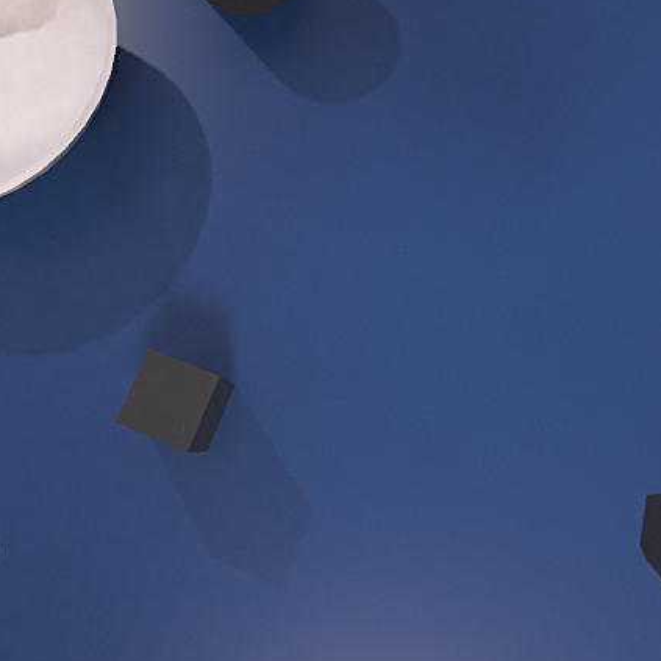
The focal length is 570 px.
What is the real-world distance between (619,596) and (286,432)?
0.103 m

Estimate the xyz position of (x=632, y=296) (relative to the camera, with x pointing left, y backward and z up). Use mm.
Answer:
(-92, -178, 11)

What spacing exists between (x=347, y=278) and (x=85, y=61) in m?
0.120

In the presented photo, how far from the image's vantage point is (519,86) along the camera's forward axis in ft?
0.633

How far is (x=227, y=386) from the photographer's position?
16.8 cm

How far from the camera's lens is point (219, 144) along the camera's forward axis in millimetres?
193

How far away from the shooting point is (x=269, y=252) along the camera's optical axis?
0.185 metres

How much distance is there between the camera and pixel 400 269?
0.182 metres

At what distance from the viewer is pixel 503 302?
0.179 m

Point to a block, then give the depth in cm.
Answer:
(175, 402), 15.4 cm

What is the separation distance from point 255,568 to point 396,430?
57 mm

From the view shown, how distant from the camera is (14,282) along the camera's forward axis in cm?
18.6

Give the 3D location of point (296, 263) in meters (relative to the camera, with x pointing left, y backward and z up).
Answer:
(0.011, -0.184, 0.022)

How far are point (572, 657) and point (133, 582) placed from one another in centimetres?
12.5

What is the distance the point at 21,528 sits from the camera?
0.170 m
